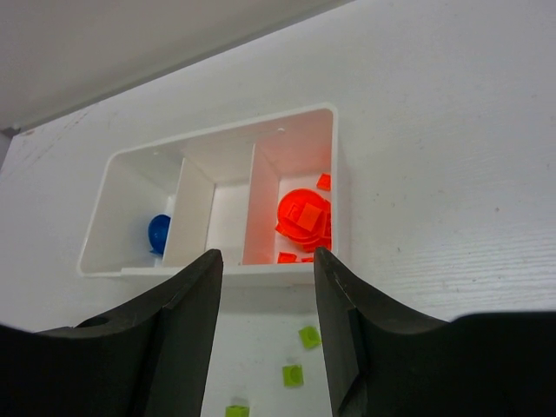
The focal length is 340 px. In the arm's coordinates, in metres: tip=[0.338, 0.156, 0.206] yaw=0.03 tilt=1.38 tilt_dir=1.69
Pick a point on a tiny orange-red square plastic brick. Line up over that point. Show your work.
Tiny orange-red square plastic brick: pixel (311, 213)
Where the gripper would land: (362, 322)
Offset right in the picture ~ -0.026 m
Offset up in the picture ~ 0.090 m
Picture right, in the arm's axes = (cos(yaw), sin(yaw)) = (cos(0.03), sin(0.03)) = (1.000, 0.030)
Picture up, in the arm's axes = (-sin(yaw), cos(yaw)) = (-0.030, 1.000)
Move = offset right * picture right + offset up * picture up = -0.026 * (1.000, 0.030) + 0.090 * (-0.030, 1.000) = (-0.029, 0.089) m
Goal = tip + move = (0.338, 0.156) + (-0.029, 0.089) = (0.309, 0.245) m
Length of the move = sqrt((-0.029)**2 + 0.089**2) = 0.094 m
Lined up to begin with (within 0.02 m)? 0.094 >= 0.02, so no
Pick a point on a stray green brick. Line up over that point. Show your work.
Stray green brick: pixel (309, 336)
Where the gripper would land: (362, 322)
Offset right in the picture ~ -0.045 m
Offset up in the picture ~ -0.011 m
Picture right, in the arm's axes = (cos(yaw), sin(yaw)) = (cos(0.03), sin(0.03)) = (1.000, 0.030)
Picture up, in the arm's axes = (-sin(yaw), cos(yaw)) = (-0.030, 1.000)
Move = offset right * picture right + offset up * picture up = -0.045 * (1.000, 0.030) + (-0.011) * (-0.030, 1.000) = (-0.045, -0.012) m
Goal = tip + move = (0.338, 0.156) + (-0.045, -0.012) = (0.293, 0.144) m
Length of the move = sqrt((-0.045)**2 + (-0.012)**2) = 0.047 m
Lined up to begin with (within 0.02 m)? 0.047 >= 0.02, so no
